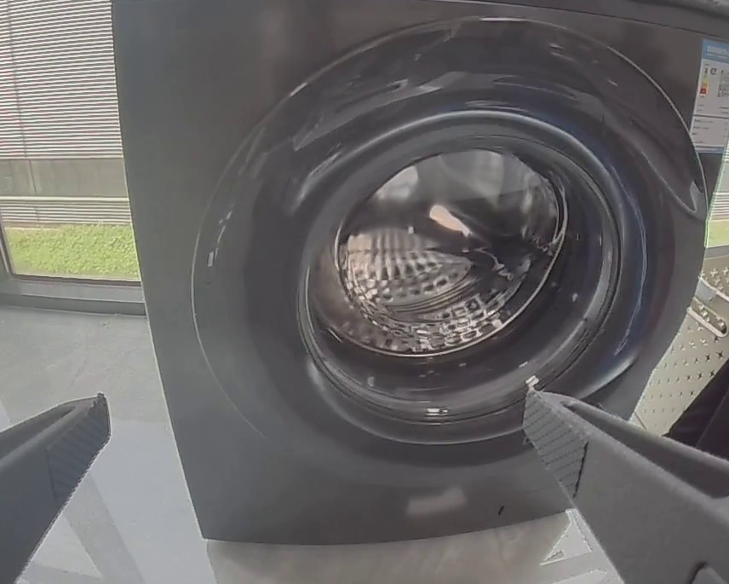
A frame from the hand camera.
Operator: So is the surface at (256, 474) further from the camera than 220 millimetres, would you say?
Robot: yes
Operator: What's the camera's distance to the surface at (209, 294)? No need to be exact.
Robot: 346 millimetres
Operator: The surface at (217, 396) is it farther from camera than the surface at (329, 187)?
Robot: yes
Operator: Distance from camera to the surface at (407, 373) minus distance to the surface at (125, 69): what is it? No need to be exact.
Robot: 250 millimetres
Operator: How far is the surface at (431, 559) from the surface at (209, 294)? No need to be exact.
Robot: 547 millimetres
Operator: Can you tell how far the surface at (431, 559) is from the camera? No need to be exact.
Robot: 643 millimetres
Operator: What's the length of the vector from the surface at (125, 69) to the surface at (407, 373)? No need to be exact.
Robot: 424 millimetres
